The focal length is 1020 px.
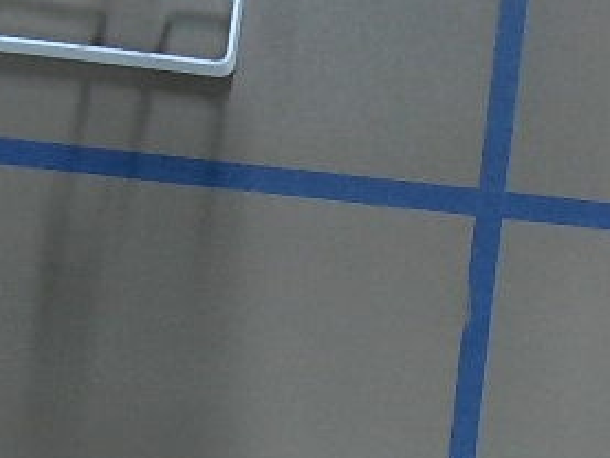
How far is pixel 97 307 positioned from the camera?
1.216 feet

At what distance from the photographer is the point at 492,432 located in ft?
1.192

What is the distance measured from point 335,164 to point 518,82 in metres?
0.073

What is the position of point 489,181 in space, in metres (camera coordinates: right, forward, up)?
(0.067, 0.374, 0.017)

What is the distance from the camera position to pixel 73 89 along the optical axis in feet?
1.246

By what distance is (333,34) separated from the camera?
1.248 feet

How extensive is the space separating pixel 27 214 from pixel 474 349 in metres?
0.170

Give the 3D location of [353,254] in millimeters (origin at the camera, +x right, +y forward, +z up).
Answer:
(18, 371, -9)

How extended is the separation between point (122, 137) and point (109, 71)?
0.025 meters

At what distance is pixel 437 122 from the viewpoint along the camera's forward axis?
376mm

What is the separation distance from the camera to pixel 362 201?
373mm

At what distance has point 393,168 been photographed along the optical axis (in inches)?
14.75

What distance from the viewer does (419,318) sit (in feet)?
1.209

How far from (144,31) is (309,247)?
0.326 feet

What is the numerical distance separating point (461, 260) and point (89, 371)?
0.141 metres

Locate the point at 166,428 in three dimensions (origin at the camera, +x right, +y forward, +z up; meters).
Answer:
(-0.050, 0.365, -0.072)

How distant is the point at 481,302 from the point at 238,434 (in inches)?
3.95

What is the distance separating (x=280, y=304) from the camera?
1.213 feet
